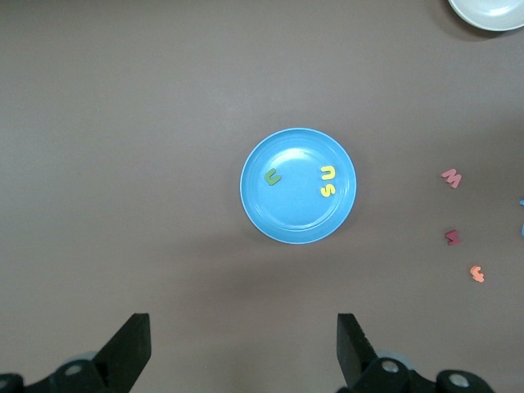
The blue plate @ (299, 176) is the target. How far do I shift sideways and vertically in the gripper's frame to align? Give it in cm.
7.0 centimeters to the right, 6.9 centimeters up.

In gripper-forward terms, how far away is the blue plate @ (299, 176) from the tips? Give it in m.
0.398 meters.

